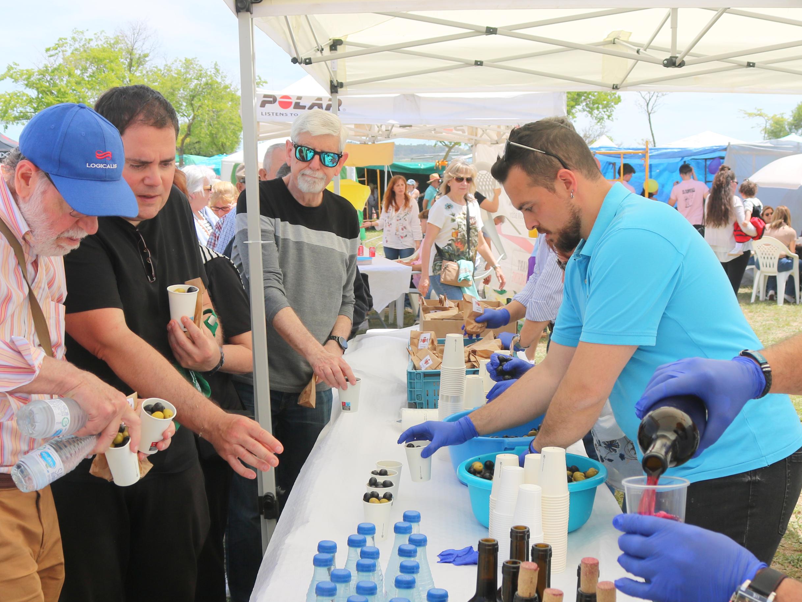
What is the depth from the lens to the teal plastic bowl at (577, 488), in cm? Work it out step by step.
Edges: (457, 475), (607, 475)
Physical size across the view ≈ 39.4 cm
Size in the image = 607 - 457 = 150 px
Focal length ≈ 790 px
Depth = focal length × physical size / size in the image = 790 × 39.4 / 150 = 207.5 cm
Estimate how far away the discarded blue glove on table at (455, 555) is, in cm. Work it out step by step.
Edges: (438, 558), (477, 554)
Physical size across the view ≈ 9.5 cm
Size in the image = √((477 - 438)² + (558 - 554)²) = 39 px
Depth = focal length × physical size / size in the image = 790 × 9.5 / 39 = 192.4 cm
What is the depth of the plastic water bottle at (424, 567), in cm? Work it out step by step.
Edges: (412, 533), (425, 595)
Physical size across the view ≈ 12.8 cm
Size in the image = √((425 - 412)² + (595 - 533)²) = 63 px
Depth = focal length × physical size / size in the image = 790 × 12.8 / 63 = 160.5 cm
